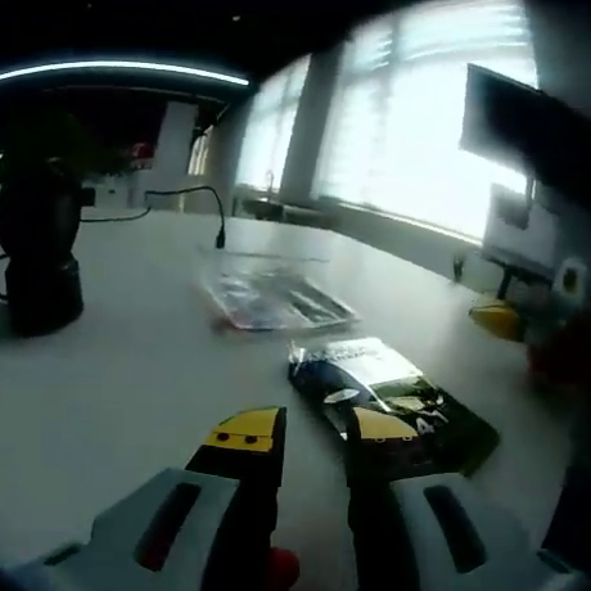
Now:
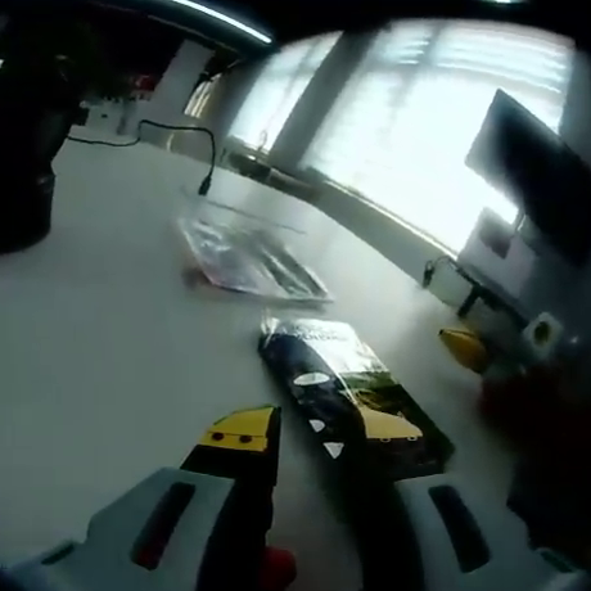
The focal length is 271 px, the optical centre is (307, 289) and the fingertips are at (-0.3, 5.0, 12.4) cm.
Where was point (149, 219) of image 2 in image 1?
[172, 282]
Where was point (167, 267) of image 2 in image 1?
[195, 323]
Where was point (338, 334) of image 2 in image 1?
[366, 349]
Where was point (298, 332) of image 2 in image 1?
[326, 355]
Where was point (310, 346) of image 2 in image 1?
[338, 366]
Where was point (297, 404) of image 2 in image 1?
[329, 421]
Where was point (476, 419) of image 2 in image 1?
[524, 395]
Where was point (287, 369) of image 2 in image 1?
[317, 391]
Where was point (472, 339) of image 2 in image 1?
[503, 310]
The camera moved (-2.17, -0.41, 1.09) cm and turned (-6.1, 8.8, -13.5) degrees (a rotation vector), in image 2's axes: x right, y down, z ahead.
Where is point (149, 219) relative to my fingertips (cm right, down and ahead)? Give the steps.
Same point in image 1: (172, 282)
Lens distortion: too large to triangulate
Depth by eye ≈ 27.0 cm
Right of the camera ≈ -18.5 cm
Down from the camera ≈ -8.3 cm
Offset = (right, down, depth) - fingertips = (-18.5, -8.3, 27.0) - (-0.3, 5.0, 12.4) = (-18.2, -13.3, 14.6) cm
Between the fingers? no
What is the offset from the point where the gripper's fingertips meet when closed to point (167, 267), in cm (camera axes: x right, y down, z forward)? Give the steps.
Same point in image 1: (195, 323)
Lens distortion: too large to triangulate
Depth by eye ≈ 21.0 cm
Right of the camera ≈ -12.0 cm
Down from the camera ≈ -1.9 cm
Offset = (right, down, depth) - fingertips = (-12.0, -1.9, 21.0) - (-0.3, 5.0, 12.4) = (-11.7, -6.9, 8.6) cm
Between the fingers? no
